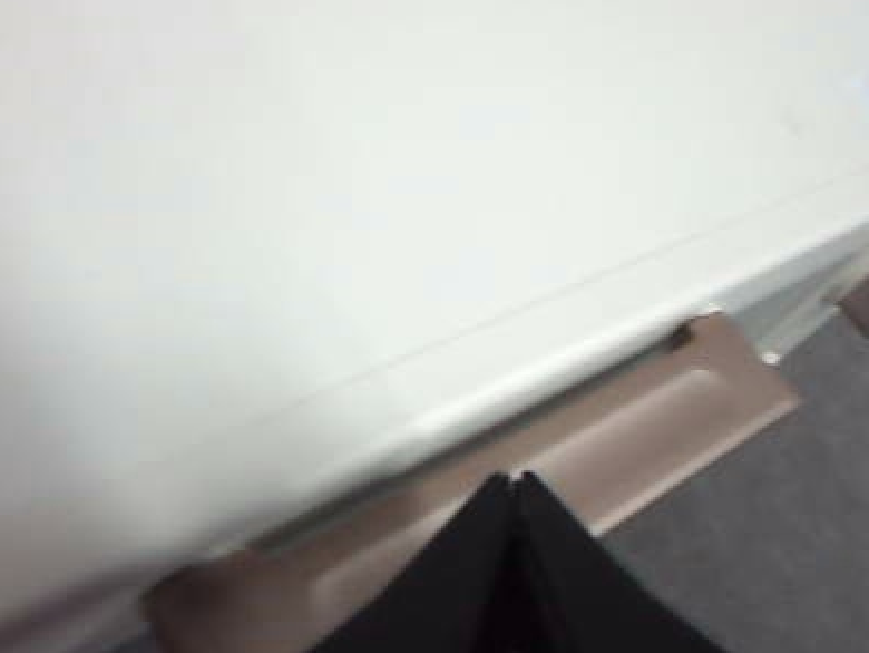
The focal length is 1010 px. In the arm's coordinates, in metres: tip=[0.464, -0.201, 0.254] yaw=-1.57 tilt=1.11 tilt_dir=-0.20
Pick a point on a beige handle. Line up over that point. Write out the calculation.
Beige handle: at (687, 415)
Where the gripper would land: (440, 637)
Offset right in the image ≈ 0.053 m
Offset up in the image ≈ 0.057 m
Image right, in the arm's axes = (cos(yaw), sin(yaw)) = (cos(-1.57), sin(-1.57)) = (0.001, -1.000)
Image up, in the arm's axes = (-sin(yaw), cos(yaw)) = (1.000, 0.001)
Move = offset right × image right + offset up × image up = 0.053 × (0.001, -1.000) + 0.057 × (1.000, 0.001) = (0.057, -0.053) m
Target = tip + move = (0.464, -0.201) + (0.057, -0.053) = (0.521, -0.254) m
Length of the move = √(0.057² + (-0.053)²) = 0.078 m
Lined up to begin with (within 0.02 m)? 0.078 ≥ 0.02, so no
